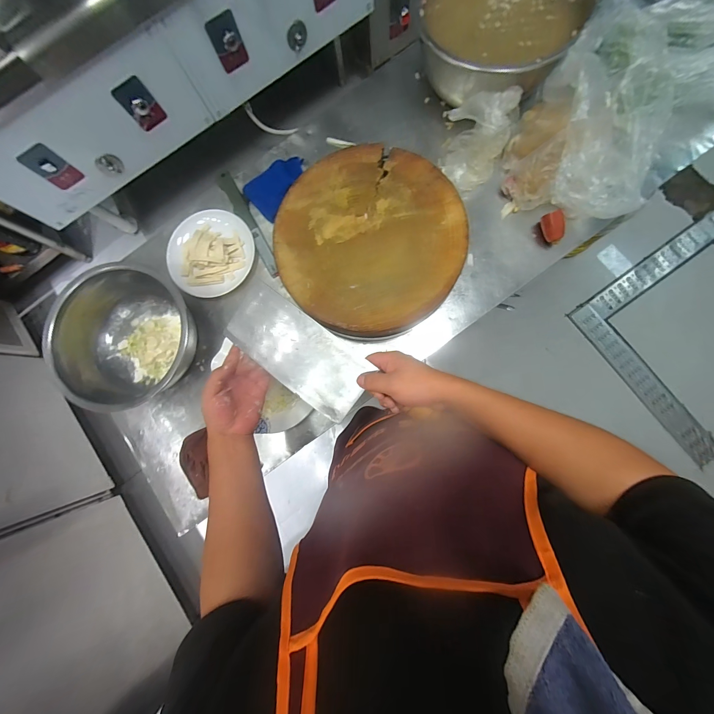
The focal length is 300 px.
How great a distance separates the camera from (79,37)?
855 mm

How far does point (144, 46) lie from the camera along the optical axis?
0.947 meters

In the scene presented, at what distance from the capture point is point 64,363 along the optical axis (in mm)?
600

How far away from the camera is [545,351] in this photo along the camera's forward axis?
1402 millimetres

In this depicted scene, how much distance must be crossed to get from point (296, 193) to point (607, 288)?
58.62 inches

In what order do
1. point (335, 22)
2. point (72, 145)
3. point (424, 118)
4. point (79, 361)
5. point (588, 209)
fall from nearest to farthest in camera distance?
1. point (588, 209)
2. point (79, 361)
3. point (424, 118)
4. point (72, 145)
5. point (335, 22)

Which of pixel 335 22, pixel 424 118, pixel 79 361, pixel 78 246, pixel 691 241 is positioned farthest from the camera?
pixel 78 246

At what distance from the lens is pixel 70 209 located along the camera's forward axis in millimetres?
1182

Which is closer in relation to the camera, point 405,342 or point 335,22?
point 405,342

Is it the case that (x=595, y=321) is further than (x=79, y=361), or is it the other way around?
(x=595, y=321)

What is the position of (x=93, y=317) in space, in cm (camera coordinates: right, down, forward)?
(-55.6, -8.3, 63.9)

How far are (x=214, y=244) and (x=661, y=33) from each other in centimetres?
89.8

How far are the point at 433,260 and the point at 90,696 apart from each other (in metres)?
2.035

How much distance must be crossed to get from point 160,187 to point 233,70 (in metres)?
0.723

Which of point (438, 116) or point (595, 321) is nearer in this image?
point (438, 116)

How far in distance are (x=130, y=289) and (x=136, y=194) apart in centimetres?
127.7

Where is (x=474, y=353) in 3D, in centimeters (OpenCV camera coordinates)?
(55.7, -1.7, 143.3)

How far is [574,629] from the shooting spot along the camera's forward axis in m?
0.150

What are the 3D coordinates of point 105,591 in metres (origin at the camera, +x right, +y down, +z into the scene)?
(-1.058, 0.987, 1.277)

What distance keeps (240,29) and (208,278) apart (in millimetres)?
996

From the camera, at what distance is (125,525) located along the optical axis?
1.322 meters

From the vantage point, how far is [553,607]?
15.9 centimetres

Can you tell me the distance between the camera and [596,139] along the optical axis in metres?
0.486
